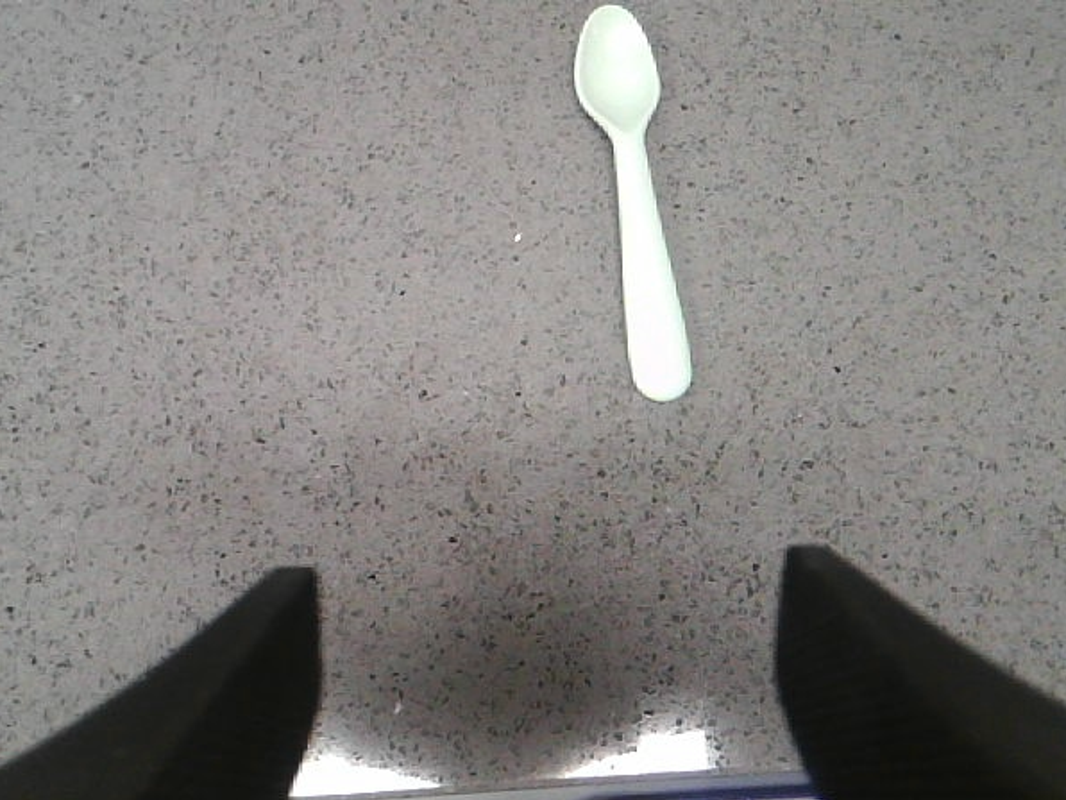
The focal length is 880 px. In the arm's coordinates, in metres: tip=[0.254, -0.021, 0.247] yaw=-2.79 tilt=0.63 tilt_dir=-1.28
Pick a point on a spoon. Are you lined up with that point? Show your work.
Spoon: pixel (614, 70)
Spot straight below the gripper: (509, 615)
Offset right in the image ≈ 0.037 m
Offset up in the image ≈ 0.202 m
Image right, in the arm's axes = (cos(yaw), sin(yaw)) = (cos(-2.79), sin(-2.79)) = (-0.939, -0.344)
Image up, in the arm's axes = (-sin(yaw), cos(yaw)) = (0.344, -0.939)
Move = offset right × image right + offset up × image up = 0.037 × (-0.939, -0.344) + 0.202 × (0.344, -0.939) = (0.035, -0.202) m
New position = tip + move = (0.254, -0.021) + (0.035, -0.202) = (0.289, -0.223) m
Distance to move = √(0.035² + (-0.202)²) = 0.205 m
Lined up (within 0.02 m)? 0.205 ≥ 0.02, so no
